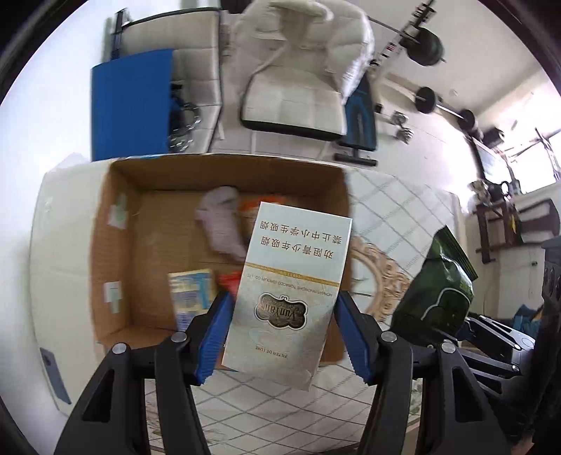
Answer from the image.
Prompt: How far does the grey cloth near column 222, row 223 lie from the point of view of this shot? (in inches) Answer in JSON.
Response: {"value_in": 12}

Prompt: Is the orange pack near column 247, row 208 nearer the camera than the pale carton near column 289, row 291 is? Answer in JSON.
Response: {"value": false}

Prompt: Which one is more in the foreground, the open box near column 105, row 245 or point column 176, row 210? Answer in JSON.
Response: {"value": "open box near column 105, row 245"}

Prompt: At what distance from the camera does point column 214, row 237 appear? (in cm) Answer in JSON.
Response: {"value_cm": 30}

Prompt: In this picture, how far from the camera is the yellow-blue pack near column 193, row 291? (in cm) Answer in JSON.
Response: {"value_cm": 27}

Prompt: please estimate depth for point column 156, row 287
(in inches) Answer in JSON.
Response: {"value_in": 12}

